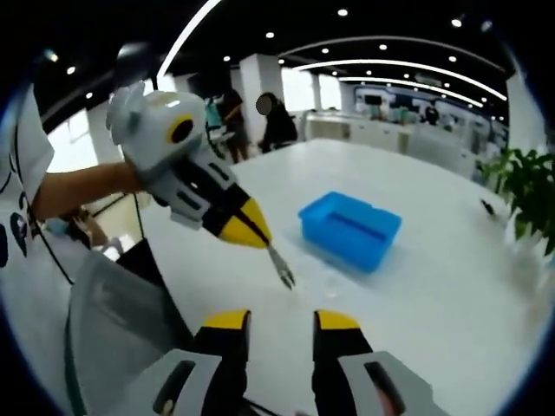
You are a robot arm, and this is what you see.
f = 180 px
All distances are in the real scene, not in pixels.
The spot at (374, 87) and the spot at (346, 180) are 551.1 cm apart.
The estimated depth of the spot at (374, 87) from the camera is 373.8 cm.
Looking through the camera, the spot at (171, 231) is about 43.0 cm away.
